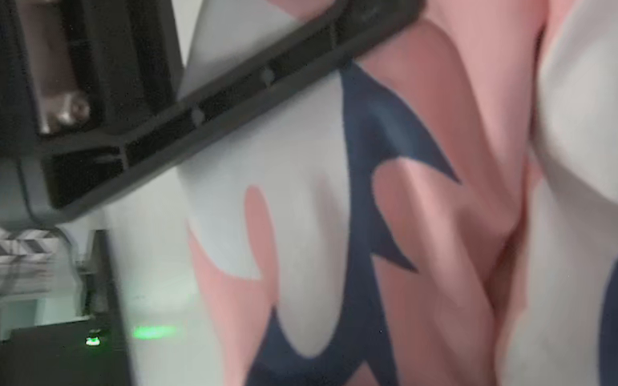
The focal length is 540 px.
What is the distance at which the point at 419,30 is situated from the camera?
8.5 cm

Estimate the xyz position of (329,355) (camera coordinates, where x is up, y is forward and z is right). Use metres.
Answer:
(-0.023, 0.089, 0.003)

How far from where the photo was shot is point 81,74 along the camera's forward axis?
0.354 ft

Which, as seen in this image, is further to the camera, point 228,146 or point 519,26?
point 228,146

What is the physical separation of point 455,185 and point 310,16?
0.038m

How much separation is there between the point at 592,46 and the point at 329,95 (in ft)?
0.132

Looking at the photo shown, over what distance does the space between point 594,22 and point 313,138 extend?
0.149ft

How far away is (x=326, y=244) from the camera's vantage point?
3.56 inches

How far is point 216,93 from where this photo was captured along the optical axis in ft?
0.319

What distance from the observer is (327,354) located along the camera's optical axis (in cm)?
8.9

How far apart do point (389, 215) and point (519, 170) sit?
2.0cm

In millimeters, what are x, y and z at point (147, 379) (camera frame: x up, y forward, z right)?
(-107, 352, -101)

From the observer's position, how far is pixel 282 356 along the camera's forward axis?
9.2 centimetres

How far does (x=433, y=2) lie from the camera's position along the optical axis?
83 mm

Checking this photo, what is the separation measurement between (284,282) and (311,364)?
13 mm

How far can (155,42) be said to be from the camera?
0.117 m

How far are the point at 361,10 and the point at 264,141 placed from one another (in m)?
0.028

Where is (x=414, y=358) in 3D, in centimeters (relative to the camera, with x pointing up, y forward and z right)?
(-2.2, 8.4, 1.5)

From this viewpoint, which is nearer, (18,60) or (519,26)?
(519,26)

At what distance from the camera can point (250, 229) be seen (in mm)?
99
